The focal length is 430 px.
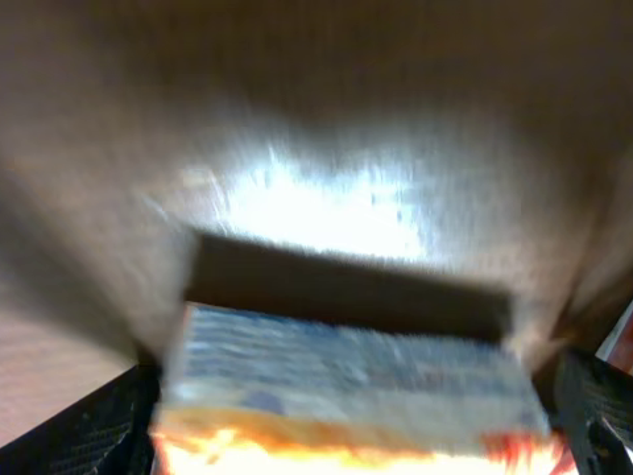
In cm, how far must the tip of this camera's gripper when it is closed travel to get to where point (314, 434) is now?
2.3

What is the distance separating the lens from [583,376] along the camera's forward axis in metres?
0.078

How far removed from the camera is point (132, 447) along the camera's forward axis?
8.5 cm

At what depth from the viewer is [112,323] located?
0.088 metres

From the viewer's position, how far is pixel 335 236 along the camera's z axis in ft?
0.245

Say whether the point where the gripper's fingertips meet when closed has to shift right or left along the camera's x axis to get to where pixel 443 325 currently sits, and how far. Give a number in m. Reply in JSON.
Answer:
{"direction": "right", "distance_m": 0.021}

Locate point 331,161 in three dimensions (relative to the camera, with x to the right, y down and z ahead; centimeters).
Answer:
(0.2, -1.1, 6.5)

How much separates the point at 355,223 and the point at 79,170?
4.2cm

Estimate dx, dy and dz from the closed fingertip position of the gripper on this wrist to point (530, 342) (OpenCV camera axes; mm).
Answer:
(45, -9, 5)

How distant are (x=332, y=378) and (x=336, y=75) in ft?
0.176

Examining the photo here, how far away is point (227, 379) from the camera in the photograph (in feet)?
0.250

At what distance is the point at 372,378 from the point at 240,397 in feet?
0.082

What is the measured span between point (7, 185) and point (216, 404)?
4.6 centimetres

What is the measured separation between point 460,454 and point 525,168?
0.170ft

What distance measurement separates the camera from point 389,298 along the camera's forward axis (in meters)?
0.087

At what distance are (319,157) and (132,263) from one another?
0.039 m

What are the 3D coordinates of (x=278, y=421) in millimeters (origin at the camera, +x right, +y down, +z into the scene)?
(-6, 31, 73)

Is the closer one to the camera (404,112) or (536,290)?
(404,112)

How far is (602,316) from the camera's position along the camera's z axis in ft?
0.307

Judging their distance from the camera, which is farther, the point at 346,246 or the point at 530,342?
the point at 530,342

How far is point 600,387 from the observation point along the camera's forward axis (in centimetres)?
7.3

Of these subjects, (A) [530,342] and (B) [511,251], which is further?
(A) [530,342]

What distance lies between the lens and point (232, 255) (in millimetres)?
77

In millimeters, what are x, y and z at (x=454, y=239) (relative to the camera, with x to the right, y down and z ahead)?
(25, 0, 76)
